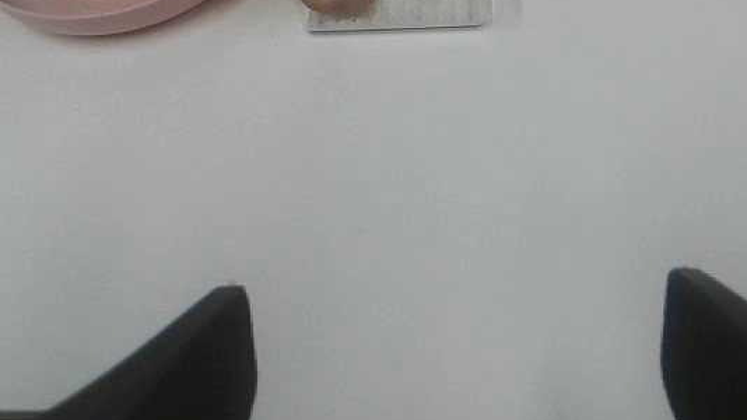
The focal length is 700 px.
To line up with the plate seen at column 114, row 11, the gripper must shift left.
In the gripper's forward direction, the gap from the tips to the plate seen at column 114, row 11 measures 33.5 cm.
